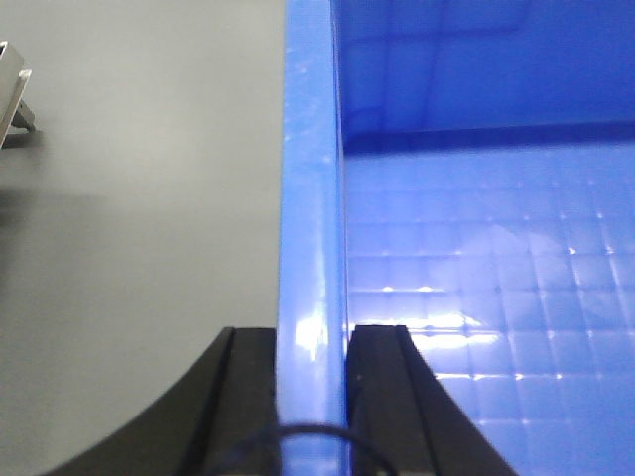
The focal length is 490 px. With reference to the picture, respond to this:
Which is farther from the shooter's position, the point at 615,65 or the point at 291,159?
the point at 615,65

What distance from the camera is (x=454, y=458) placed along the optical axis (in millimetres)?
72

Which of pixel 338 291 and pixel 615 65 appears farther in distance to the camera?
pixel 615 65

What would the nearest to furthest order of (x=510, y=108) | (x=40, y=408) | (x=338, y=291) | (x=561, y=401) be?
(x=338, y=291), (x=561, y=401), (x=510, y=108), (x=40, y=408)

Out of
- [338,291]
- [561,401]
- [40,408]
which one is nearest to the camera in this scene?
[338,291]

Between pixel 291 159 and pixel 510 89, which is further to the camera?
pixel 510 89

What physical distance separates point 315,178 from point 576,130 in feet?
0.777

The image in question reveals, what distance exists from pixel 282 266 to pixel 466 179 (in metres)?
0.194

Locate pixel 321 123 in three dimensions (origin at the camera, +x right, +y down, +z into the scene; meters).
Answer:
(0.005, -0.036, 0.186)

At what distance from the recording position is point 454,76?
0.292 metres

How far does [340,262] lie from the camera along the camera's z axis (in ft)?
0.534

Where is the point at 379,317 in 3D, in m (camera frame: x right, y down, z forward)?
(0.040, 0.057, 0.277)

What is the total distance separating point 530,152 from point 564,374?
0.460 feet

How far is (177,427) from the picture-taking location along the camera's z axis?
0.247 feet

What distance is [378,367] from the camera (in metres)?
0.097

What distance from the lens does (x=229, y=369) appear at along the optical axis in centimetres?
9.8

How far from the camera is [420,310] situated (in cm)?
27.9

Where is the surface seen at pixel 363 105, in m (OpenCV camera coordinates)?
(0.035, -0.070, 0.309)

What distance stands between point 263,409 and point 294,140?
0.376 feet

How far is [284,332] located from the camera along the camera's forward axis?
0.135m

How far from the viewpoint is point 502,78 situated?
294mm

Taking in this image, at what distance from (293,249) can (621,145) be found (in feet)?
0.878

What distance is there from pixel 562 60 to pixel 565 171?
70 mm
